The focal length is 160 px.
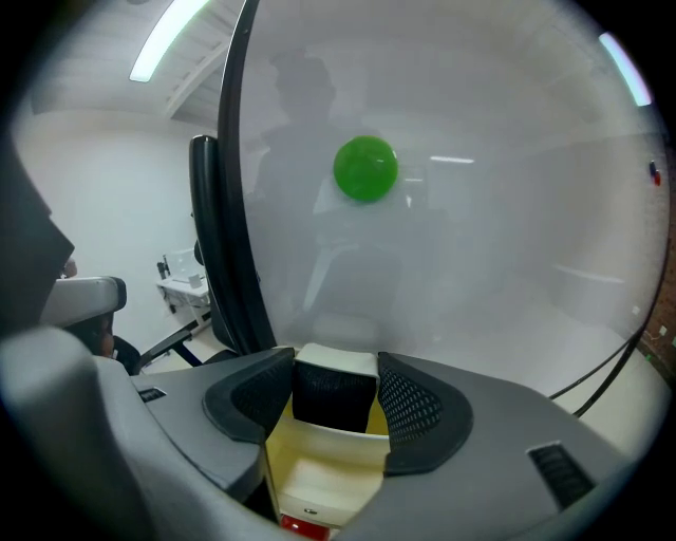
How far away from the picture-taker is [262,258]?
0.339 feet

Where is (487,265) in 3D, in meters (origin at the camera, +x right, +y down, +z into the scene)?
(0.104, -0.003, 0.088)

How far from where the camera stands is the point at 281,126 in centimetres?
7.3

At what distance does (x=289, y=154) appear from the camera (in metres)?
0.08

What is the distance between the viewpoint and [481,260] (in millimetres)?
87

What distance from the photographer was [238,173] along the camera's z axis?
87 millimetres

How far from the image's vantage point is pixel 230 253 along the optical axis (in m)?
0.10

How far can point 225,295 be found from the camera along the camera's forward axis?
10.8 cm

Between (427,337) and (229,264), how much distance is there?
0.16 m

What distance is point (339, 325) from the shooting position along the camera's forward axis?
10.6cm

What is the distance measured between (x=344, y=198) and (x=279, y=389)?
11.2cm

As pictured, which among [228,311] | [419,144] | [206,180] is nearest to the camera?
[419,144]

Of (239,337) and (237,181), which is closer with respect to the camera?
(237,181)

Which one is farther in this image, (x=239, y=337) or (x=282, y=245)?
(x=239, y=337)

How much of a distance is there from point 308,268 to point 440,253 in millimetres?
77

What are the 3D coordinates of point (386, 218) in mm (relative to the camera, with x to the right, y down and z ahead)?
(25, -26, 78)

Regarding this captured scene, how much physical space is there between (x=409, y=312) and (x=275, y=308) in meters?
0.09
